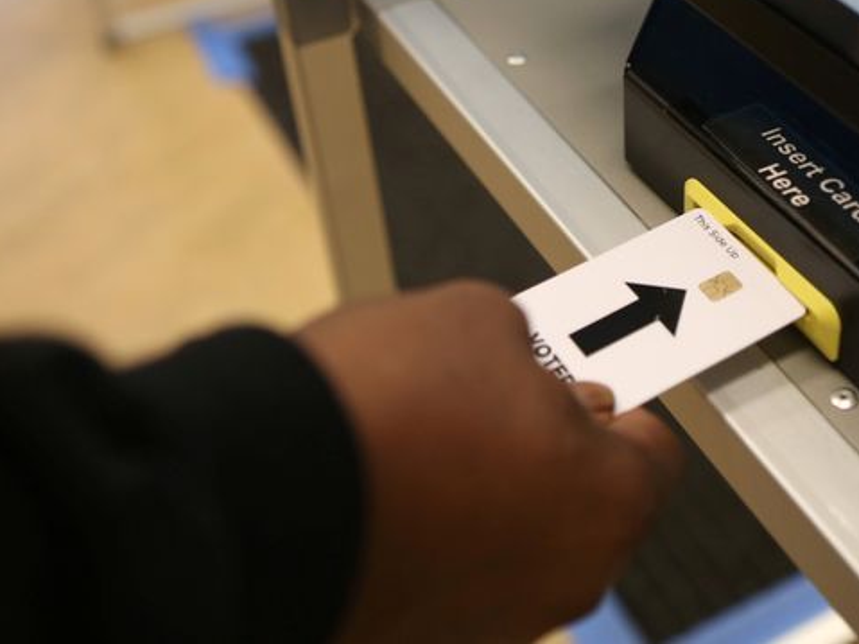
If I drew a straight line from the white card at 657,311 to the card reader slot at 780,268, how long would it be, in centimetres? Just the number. 3.7
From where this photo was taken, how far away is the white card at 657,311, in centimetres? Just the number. 53.1
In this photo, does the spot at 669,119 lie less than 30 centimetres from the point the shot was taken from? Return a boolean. False
